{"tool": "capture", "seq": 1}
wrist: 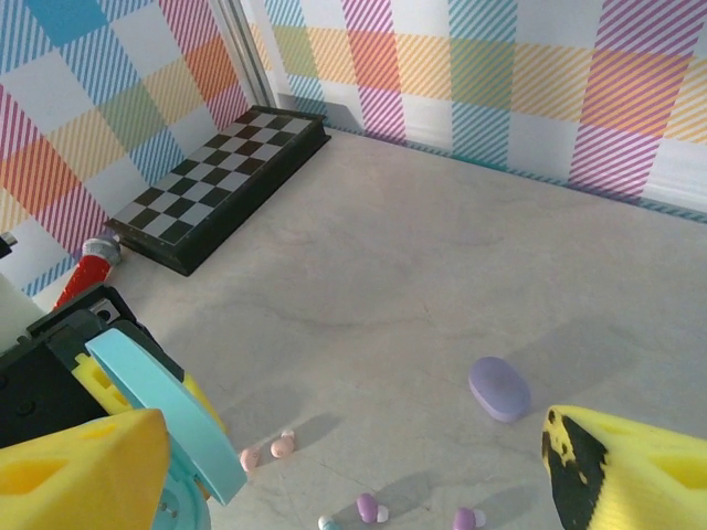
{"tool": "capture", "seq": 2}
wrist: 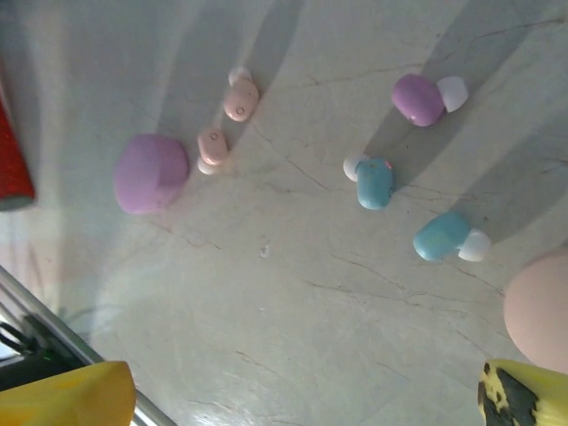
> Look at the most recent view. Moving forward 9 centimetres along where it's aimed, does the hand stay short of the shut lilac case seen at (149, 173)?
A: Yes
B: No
A: Yes
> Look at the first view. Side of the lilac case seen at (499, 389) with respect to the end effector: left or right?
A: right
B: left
A: right
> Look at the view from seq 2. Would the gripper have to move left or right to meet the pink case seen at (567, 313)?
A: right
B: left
A: right
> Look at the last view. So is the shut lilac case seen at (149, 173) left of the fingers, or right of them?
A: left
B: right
A: left
